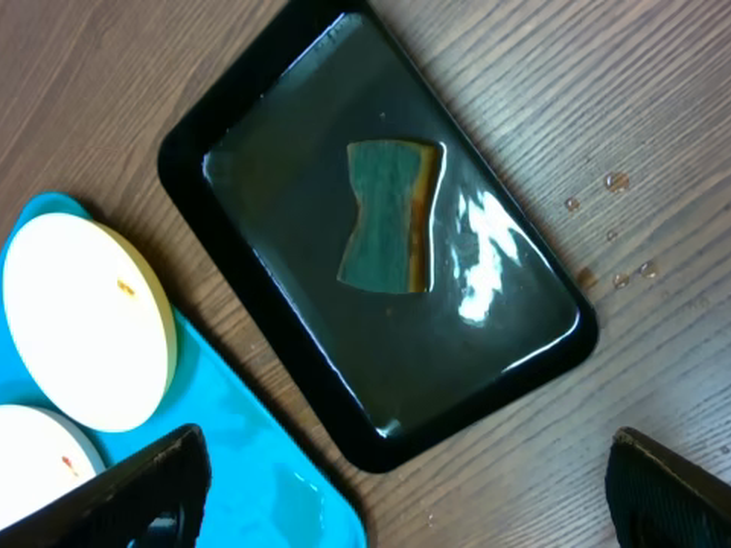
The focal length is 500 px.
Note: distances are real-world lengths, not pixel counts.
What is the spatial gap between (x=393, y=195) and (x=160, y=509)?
23.8cm

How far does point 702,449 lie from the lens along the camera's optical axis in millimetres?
274

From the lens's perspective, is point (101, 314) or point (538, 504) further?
point (101, 314)

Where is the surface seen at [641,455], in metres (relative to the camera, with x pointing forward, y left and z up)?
(0.078, -0.046, -0.030)

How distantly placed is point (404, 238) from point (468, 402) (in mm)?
119

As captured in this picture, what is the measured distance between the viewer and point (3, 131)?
46.7 centimetres

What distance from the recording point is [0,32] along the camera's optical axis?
45.0 centimetres

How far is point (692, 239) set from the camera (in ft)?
0.856

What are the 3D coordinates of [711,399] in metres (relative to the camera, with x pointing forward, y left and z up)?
(0.269, -0.201, -0.073)

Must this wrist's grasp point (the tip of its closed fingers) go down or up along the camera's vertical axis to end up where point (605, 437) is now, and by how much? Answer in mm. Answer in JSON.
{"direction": "down", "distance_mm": 68}

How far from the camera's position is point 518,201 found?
297 millimetres

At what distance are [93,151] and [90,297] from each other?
12.3 centimetres

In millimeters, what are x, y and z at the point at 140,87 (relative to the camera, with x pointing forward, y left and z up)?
(399, 175, 146)

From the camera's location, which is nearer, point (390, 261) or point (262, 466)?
point (390, 261)

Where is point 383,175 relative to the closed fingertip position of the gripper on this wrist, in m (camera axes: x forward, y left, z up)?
(0.202, -0.004, 0.093)

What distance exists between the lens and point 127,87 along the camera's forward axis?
1.328 feet

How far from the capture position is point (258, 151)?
1.183 feet

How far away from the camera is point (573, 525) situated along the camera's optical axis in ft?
1.026

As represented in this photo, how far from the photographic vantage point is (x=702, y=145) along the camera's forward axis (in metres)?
0.252

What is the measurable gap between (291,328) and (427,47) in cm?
20.9

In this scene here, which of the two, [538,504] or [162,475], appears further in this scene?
[538,504]

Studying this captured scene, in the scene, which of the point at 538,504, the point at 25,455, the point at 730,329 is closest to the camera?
the point at 730,329

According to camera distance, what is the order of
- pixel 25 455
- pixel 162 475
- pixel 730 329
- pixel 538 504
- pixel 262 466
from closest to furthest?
pixel 162 475 < pixel 730 329 < pixel 538 504 < pixel 262 466 < pixel 25 455

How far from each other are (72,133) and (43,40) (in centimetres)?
8.0

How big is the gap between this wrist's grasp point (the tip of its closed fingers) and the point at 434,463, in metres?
0.274

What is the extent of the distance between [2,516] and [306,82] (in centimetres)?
52.8

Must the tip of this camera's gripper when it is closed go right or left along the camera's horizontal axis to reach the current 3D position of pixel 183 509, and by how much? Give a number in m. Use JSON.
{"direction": "left", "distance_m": 0.039}
